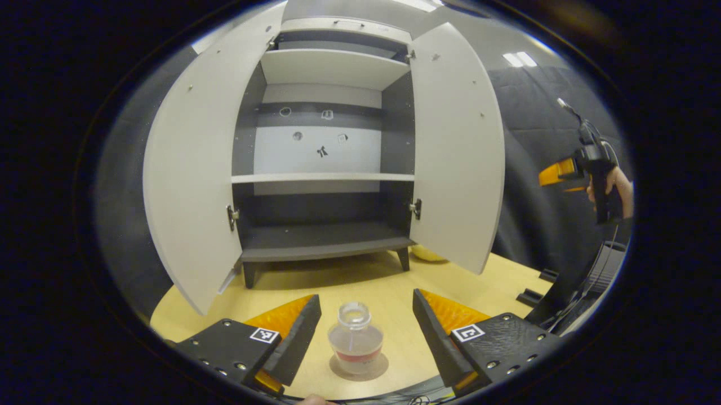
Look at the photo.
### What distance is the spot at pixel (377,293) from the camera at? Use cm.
40 cm

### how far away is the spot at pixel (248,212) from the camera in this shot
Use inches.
19 in

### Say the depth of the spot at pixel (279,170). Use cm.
58 cm

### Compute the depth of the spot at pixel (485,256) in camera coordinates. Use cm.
25 cm

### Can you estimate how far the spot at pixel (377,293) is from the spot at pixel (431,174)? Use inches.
14 in

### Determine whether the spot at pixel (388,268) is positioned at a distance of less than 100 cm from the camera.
Yes

